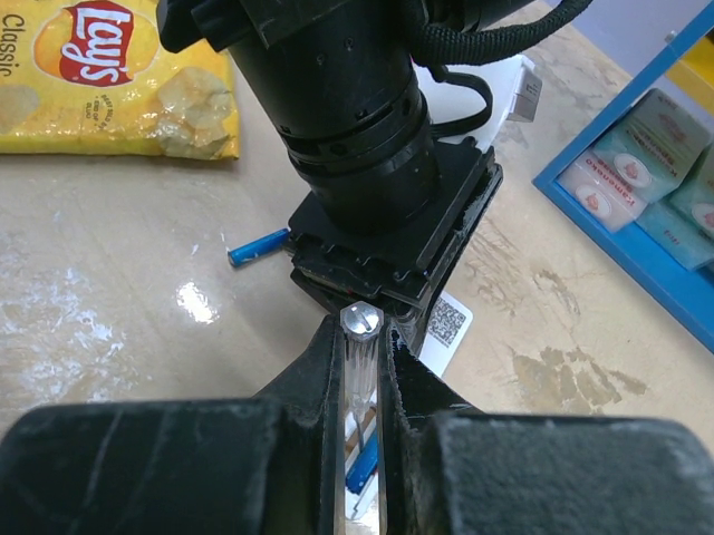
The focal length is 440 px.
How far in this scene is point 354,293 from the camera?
0.198 metres

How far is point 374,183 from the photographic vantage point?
0.546ft

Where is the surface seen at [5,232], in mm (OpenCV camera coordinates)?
(-207, -24, 249)

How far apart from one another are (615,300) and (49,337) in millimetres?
401

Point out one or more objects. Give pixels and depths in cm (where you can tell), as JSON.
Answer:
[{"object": "thin grey stick", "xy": [359, 431]}, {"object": "yellow chip bag", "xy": [123, 78], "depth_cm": 28.7}]

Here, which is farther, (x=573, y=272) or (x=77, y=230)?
(x=573, y=272)

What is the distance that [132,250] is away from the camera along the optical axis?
0.872ft

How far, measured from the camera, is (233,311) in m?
0.268

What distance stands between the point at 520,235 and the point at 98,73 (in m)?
0.331

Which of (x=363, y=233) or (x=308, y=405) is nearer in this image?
(x=308, y=405)

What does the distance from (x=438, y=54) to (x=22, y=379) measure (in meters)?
0.248

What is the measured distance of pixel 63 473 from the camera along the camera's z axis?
1.23 inches

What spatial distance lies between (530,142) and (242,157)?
274 millimetres

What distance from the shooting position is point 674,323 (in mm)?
373

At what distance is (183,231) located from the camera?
0.920 feet

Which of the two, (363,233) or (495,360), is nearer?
(363,233)

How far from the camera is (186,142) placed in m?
0.286

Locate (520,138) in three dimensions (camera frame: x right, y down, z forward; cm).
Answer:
(14.9, -13.1, 42.1)
